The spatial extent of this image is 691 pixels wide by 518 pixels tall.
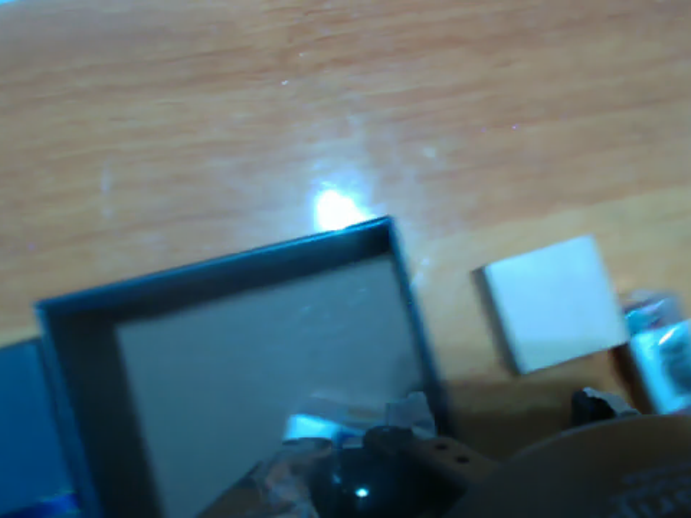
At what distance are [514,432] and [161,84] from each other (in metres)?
0.252

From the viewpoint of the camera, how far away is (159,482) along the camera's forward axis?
1.066ft

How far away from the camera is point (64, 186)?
0.340 metres

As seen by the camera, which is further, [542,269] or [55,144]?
[55,144]

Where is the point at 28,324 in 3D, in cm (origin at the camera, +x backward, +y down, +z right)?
(-33.6, 3.3, -15.7)

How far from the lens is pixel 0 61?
1.136 feet

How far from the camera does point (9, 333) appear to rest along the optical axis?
13.25 inches

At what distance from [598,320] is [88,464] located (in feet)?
0.705

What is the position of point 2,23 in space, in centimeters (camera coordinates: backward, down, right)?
(-34.8, -12.1, -17.6)

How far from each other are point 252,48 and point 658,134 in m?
0.215

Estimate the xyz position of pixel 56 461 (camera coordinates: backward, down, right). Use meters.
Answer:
(-0.298, 0.090, -0.127)

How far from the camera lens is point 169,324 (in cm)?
33.1

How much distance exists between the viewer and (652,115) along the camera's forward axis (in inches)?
13.03

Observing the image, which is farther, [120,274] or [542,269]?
[120,274]

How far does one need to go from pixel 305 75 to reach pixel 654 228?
7.71 inches

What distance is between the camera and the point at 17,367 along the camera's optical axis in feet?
0.990

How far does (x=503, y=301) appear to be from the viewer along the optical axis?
279 millimetres

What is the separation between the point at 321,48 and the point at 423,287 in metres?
0.135

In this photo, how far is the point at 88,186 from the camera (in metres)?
0.340

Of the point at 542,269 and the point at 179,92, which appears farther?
the point at 179,92

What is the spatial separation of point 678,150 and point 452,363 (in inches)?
6.33
